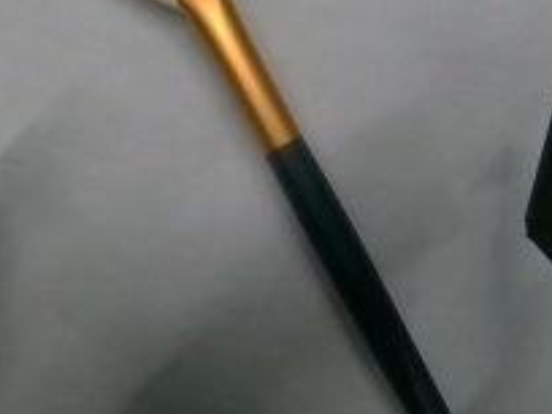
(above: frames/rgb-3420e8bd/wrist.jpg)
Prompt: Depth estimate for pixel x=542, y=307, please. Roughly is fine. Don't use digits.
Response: eleven centimetres

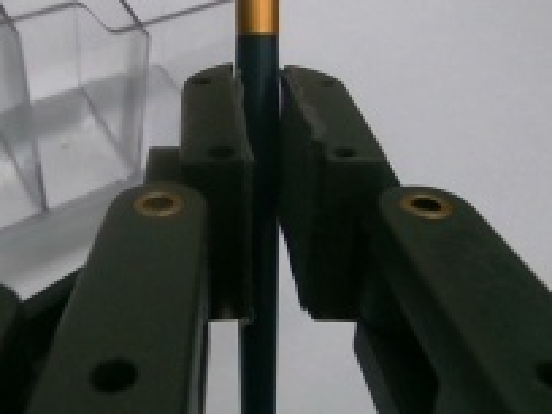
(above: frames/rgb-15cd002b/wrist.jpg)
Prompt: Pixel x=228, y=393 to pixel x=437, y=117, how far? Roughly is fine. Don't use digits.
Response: eighteen centimetres

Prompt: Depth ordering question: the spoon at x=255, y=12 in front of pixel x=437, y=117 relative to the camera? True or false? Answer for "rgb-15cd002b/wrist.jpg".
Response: true

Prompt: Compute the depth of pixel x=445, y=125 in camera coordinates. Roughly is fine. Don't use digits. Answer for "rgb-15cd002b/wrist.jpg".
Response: thirty-one centimetres

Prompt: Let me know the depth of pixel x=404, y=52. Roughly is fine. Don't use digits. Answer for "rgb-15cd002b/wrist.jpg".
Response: thirty-three centimetres

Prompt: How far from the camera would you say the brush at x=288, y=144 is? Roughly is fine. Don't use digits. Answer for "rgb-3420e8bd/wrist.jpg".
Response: ten centimetres

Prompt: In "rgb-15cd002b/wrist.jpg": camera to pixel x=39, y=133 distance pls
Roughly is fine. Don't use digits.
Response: eighteen centimetres

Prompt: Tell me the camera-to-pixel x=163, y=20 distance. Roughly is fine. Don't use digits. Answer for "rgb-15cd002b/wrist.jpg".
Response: eighteen centimetres

